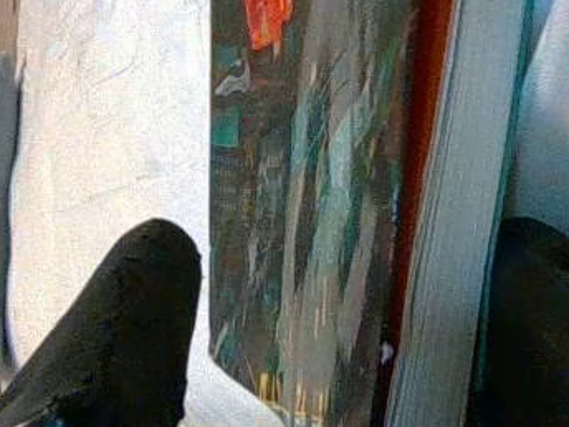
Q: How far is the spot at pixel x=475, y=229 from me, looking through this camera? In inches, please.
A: 3.4 inches
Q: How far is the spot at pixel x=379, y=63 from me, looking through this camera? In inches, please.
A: 3.6 inches
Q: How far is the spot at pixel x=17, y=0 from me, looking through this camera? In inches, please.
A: 38.7 inches
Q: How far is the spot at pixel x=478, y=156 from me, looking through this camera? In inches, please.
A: 3.4 inches
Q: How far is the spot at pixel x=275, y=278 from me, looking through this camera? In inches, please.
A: 6.4 inches
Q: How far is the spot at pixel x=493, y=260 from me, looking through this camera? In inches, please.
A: 3.4 inches
